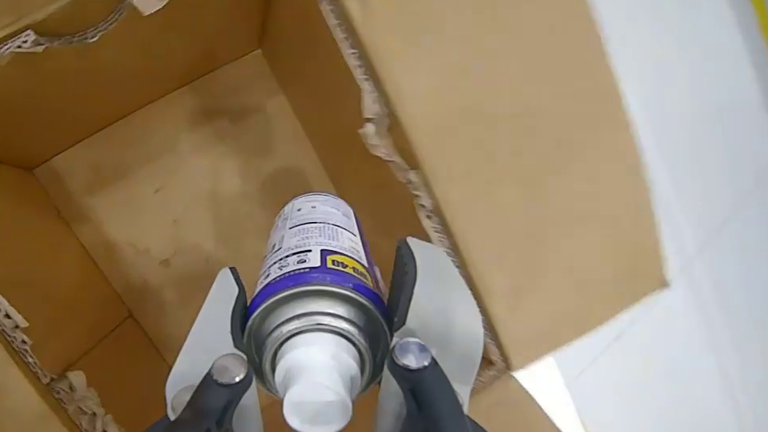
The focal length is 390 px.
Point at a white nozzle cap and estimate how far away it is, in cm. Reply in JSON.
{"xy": [316, 375], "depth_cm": 8.6}
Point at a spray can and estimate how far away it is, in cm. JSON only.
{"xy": [316, 333], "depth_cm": 9.4}
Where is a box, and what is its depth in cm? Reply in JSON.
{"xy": [99, 51], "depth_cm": 21.1}
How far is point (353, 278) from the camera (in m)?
0.102
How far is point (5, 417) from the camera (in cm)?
18.1
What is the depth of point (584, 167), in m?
0.221
